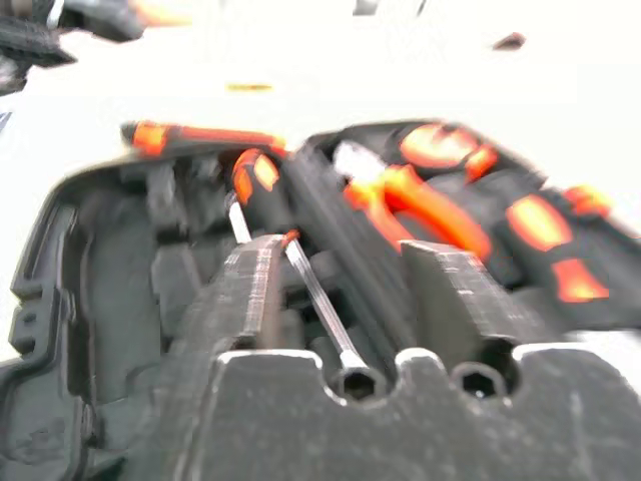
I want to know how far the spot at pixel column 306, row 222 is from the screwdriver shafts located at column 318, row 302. 53 mm
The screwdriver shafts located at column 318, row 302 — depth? 178 mm
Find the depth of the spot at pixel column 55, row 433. 125 mm
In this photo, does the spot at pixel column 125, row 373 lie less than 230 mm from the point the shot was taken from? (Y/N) Y
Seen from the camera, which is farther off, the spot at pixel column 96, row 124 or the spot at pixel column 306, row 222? the spot at pixel column 96, row 124
